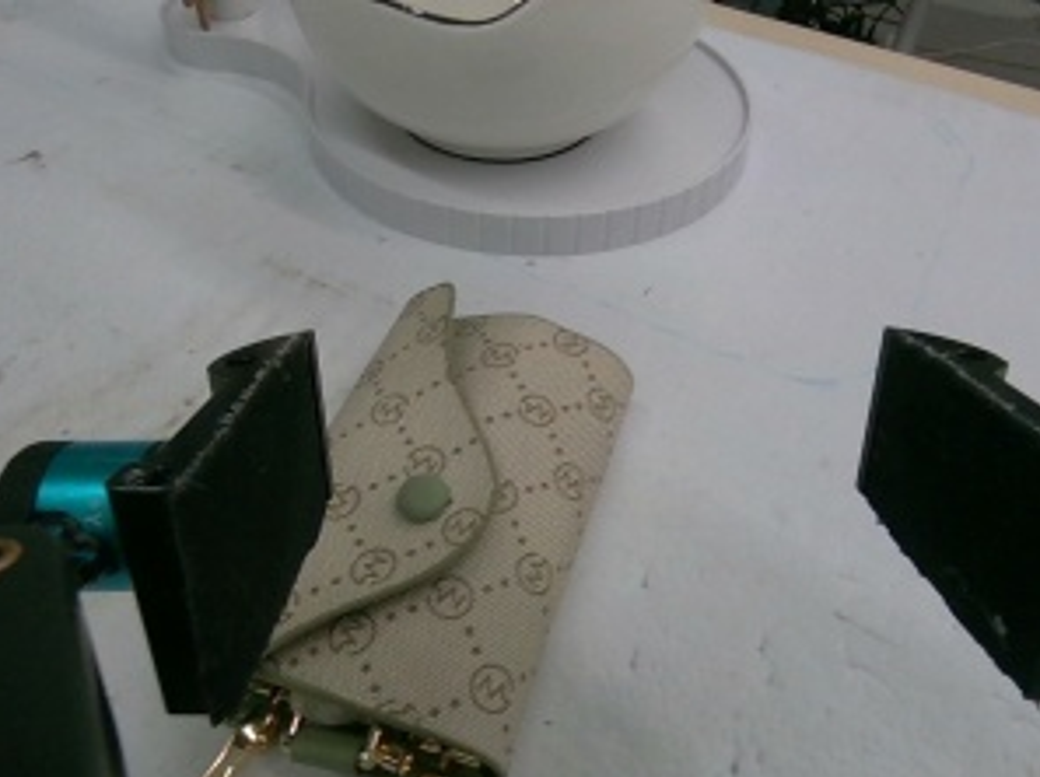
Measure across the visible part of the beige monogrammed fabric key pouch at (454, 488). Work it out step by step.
Real size ≈ 10.8 cm
Endpoints: (361, 775), (511, 316)
Size in the image = √((511 - 361)² + (775 - 316)²) = 483 px
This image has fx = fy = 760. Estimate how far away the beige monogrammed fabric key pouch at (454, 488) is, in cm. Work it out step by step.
Distance = focal length · real size / size in the image = 760 · 10.8 / 483 = 17.0 cm
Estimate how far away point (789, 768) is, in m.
0.149
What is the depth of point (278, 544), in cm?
9.2
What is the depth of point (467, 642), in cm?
14.0
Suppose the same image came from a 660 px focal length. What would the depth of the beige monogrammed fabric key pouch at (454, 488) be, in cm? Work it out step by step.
Distance = focal length · real size / size in the image = 660 · 10.8 / 483 = 14.8 cm
